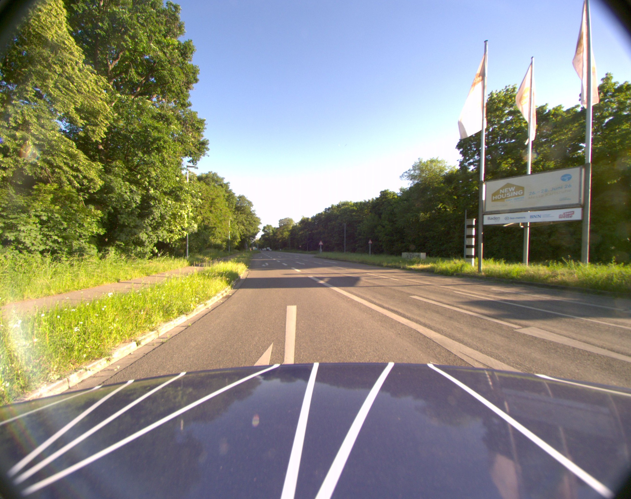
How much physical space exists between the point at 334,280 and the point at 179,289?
6.88 meters

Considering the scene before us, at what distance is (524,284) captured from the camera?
8491mm

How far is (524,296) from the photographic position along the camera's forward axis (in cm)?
716

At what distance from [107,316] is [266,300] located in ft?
12.9

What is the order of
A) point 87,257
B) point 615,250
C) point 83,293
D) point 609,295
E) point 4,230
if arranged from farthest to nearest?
point 615,250, point 87,257, point 4,230, point 83,293, point 609,295

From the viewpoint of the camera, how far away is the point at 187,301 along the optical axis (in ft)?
20.4

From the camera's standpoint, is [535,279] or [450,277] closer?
[535,279]

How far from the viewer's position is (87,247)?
1083 cm

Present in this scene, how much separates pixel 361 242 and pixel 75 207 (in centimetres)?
5492

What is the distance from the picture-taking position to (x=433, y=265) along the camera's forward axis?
13.2 metres

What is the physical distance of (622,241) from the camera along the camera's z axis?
20.7 metres

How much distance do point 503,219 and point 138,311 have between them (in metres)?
14.0

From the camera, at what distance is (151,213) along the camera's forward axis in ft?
42.3

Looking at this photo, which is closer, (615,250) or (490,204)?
(490,204)

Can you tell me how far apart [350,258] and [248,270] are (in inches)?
467

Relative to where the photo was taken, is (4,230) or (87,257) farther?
(87,257)

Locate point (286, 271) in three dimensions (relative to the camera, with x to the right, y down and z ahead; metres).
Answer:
(-2.20, 1.41, 16.18)

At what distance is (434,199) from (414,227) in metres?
7.76

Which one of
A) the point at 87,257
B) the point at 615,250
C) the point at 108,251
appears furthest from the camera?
the point at 615,250

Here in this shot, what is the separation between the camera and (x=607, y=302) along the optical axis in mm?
6349

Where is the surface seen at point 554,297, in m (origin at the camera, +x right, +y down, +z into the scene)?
(7.50, 1.42, 6.98)

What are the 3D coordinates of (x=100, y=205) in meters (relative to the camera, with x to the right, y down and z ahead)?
(-11.43, -2.49, 11.74)

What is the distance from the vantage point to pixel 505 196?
1013cm
